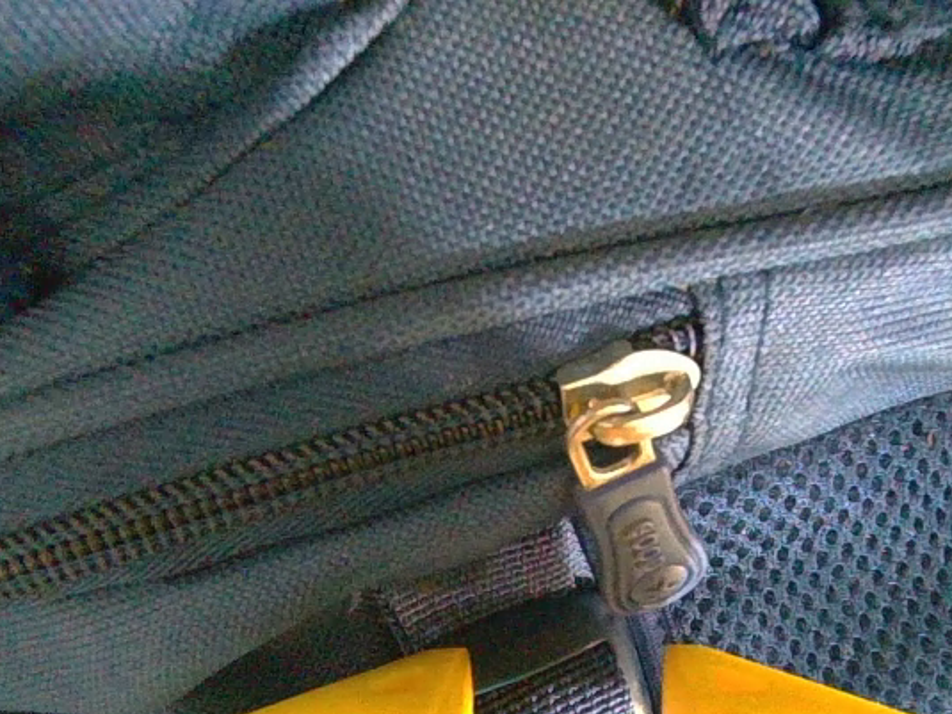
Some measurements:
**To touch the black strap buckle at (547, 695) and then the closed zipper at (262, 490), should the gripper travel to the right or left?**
Left.

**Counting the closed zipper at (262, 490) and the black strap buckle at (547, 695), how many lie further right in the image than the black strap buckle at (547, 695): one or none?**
None.

